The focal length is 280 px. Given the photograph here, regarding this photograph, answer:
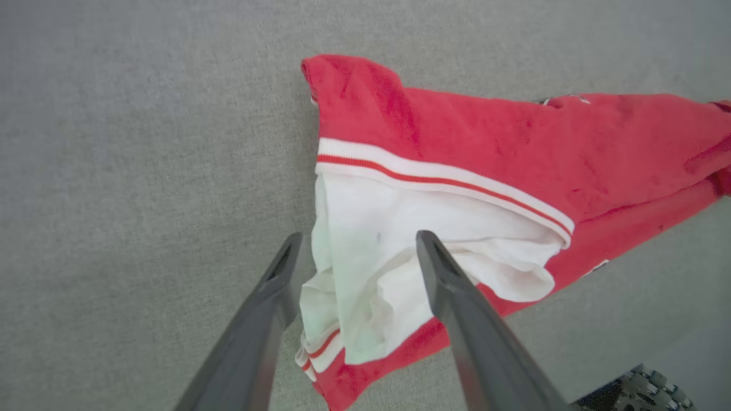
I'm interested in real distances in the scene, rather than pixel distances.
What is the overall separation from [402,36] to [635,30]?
0.813 feet

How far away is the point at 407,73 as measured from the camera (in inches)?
7.60

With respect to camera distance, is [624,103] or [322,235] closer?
[322,235]

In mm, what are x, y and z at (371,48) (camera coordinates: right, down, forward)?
(3, -116, 192)

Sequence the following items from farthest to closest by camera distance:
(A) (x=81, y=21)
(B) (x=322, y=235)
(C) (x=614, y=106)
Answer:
1. (C) (x=614, y=106)
2. (A) (x=81, y=21)
3. (B) (x=322, y=235)

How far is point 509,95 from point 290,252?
0.665ft

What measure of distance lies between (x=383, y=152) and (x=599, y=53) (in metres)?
0.244

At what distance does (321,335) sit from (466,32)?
234mm

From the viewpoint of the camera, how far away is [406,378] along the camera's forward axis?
17.3cm

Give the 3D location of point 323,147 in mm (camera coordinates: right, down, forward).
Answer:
(-20, -31, 128)

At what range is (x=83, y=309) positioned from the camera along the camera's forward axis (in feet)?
0.455

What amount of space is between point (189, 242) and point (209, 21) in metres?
0.144

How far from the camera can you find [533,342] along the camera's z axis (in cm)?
19.5

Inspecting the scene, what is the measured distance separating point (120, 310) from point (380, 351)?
0.139 metres

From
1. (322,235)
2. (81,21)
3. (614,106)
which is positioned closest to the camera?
(322,235)

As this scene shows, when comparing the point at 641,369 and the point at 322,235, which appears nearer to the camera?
the point at 322,235

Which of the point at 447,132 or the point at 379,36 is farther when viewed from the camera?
the point at 379,36

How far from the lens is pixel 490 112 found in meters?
0.168

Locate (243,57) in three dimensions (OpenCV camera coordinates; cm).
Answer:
(-7.9, -10.1, 17.5)

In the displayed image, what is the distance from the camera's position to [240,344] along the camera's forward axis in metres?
0.062

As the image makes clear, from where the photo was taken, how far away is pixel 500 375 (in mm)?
56

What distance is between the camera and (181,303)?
148 mm

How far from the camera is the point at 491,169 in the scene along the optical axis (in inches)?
6.36
